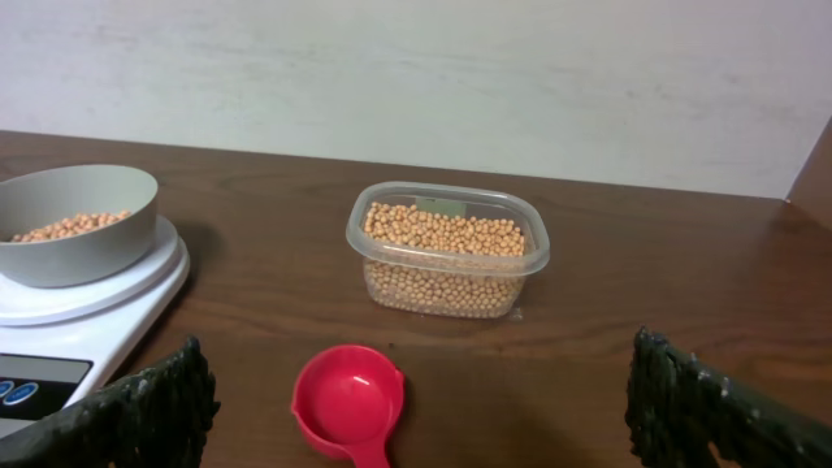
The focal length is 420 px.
* **gripper translation to the scoop at (347, 401) (centimeters; positive means right and down and forward):** -4, 13, 12
* **the scale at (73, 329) left/right from fingers (centimeters; use signs: + is right):** -23
* **lateral correction for the bowl at (53, 194) (centimeters; positive means right):** -29
* **axial distance tip to the scale (centimeters):** 16
